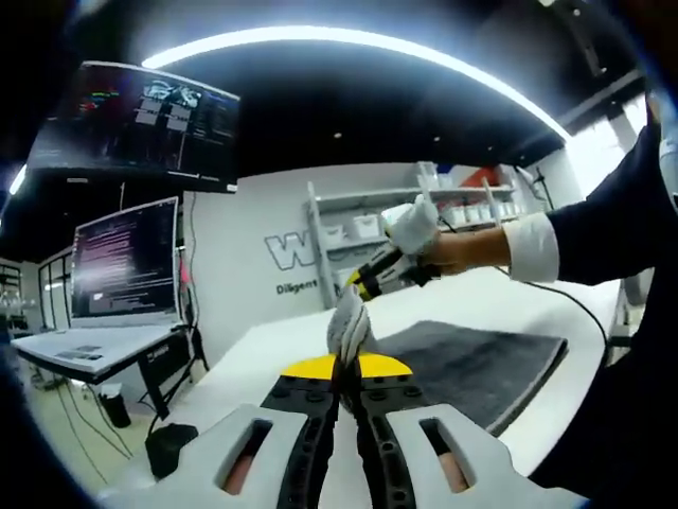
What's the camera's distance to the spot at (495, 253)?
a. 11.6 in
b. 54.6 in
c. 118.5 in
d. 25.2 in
a. 11.6 in
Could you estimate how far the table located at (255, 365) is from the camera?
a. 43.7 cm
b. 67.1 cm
a. 43.7 cm
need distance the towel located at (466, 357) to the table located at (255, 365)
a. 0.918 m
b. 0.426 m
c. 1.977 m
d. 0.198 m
b. 0.426 m
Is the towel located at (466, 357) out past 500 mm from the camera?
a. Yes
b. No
b. No
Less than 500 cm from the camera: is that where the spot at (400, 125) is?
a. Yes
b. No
a. Yes
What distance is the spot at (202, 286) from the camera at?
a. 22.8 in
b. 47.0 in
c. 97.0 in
c. 97.0 in
